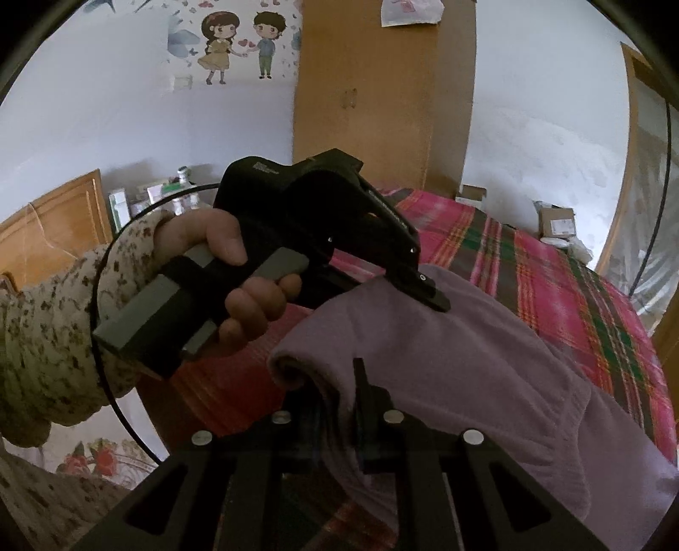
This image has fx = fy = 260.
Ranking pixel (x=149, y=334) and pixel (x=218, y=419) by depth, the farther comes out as pixel (x=218, y=419).
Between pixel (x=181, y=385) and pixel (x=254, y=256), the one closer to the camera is pixel (x=254, y=256).
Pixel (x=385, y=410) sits 8.2 cm from the camera.
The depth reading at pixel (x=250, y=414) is 15.7 cm.
